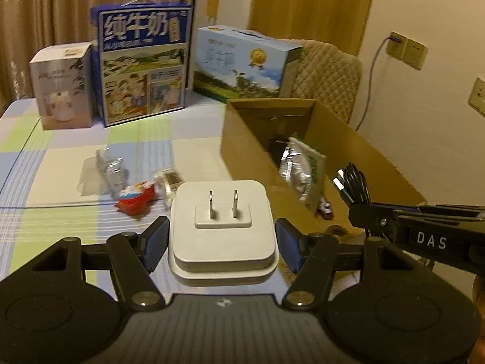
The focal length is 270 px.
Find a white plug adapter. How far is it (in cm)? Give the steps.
Position in the image: (222, 230)
Opposite edges: (169, 235), (274, 231)
Size in pixels = √((274 − 169)² + (235 − 231)²) = 105 px
Physical size ≈ 5.4 cm
Depth = focal length × physical size / size in pixels = 270 × 5.4 / 105 = 13.9 cm
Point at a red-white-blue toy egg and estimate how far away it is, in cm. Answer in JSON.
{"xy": [133, 193], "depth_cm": 39.5}
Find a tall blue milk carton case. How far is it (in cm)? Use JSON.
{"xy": [143, 65], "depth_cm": 56.7}
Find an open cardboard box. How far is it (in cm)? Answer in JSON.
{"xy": [364, 160], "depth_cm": 44.0}
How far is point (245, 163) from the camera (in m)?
0.43
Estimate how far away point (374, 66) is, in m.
0.88
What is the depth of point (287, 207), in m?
0.32
